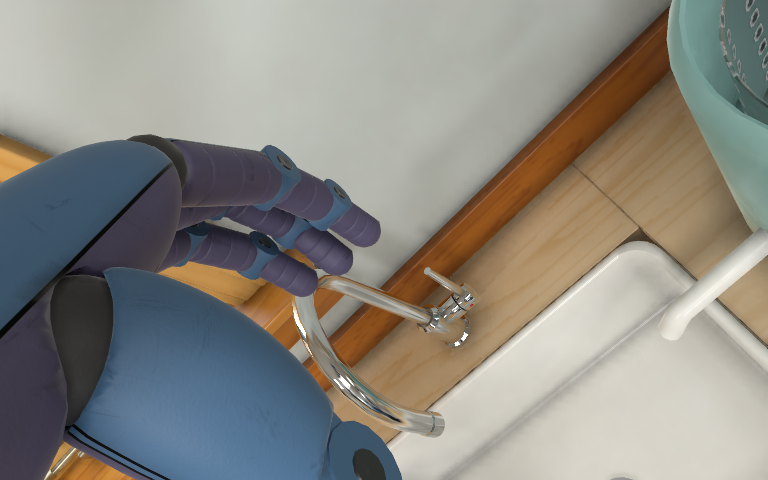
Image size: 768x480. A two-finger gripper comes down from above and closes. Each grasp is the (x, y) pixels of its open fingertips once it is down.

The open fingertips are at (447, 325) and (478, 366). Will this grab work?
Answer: No

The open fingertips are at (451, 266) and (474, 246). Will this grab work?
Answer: No

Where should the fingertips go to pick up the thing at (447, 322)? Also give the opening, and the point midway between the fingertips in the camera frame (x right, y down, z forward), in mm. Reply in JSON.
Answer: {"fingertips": [[408, 307], [448, 273]], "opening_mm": 74, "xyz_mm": [59, 68, 749]}

